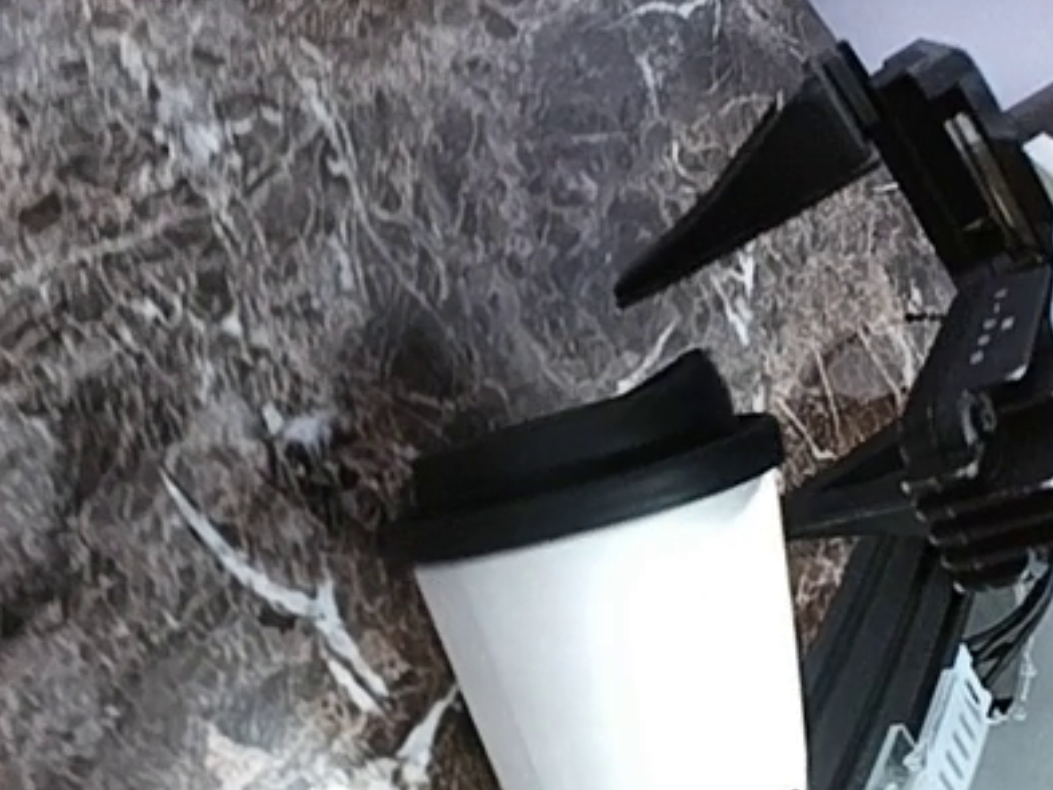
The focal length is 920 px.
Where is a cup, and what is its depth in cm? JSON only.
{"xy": [598, 550], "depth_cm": 16.0}
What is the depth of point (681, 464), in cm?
16.0
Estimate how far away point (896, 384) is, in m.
0.399
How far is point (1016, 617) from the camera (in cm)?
41.4
